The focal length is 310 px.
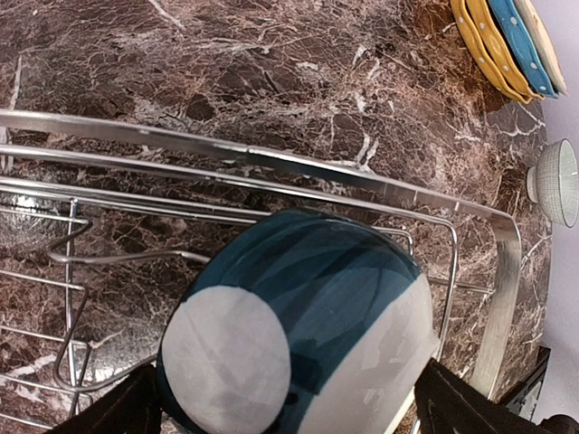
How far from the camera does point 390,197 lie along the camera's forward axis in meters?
0.220

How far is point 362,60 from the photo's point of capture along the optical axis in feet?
0.692

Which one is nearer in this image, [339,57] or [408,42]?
[339,57]

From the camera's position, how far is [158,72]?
159 mm

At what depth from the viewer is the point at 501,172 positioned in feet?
0.941

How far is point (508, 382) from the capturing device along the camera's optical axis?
0.330m

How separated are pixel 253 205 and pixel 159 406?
0.121 meters

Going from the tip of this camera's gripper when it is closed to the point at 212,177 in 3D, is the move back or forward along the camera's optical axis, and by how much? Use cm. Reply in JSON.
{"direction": "forward", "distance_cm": 8.1}

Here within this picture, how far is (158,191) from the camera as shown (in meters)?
0.162

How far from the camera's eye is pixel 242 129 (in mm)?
179

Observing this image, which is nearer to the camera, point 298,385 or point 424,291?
point 298,385

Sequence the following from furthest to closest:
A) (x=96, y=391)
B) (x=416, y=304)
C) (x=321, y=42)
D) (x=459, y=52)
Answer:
1. (x=459, y=52)
2. (x=321, y=42)
3. (x=96, y=391)
4. (x=416, y=304)

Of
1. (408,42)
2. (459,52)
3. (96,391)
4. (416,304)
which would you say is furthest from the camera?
(459,52)

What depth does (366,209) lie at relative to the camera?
0.213m

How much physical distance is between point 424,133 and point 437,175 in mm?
38

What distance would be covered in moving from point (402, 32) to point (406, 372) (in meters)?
0.268

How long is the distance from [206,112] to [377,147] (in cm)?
12.3

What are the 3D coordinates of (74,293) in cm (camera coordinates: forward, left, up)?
(14.4, 11.6, -4.2)

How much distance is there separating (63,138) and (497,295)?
0.777 ft

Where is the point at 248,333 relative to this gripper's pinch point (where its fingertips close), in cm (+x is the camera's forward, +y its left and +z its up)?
(-2.1, 1.1, 2.6)

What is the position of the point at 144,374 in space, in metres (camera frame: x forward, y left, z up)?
(0.085, 0.044, -0.051)

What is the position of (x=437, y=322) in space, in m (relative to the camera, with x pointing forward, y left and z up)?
(0.249, -0.142, -0.095)

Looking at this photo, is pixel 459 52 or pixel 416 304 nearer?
pixel 416 304

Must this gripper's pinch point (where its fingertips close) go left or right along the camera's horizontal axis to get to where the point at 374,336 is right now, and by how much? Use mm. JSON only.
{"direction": "right", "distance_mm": 21}

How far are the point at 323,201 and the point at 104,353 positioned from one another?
0.549 ft

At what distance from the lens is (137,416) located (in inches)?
3.06

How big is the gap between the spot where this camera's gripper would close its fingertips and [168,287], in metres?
0.100
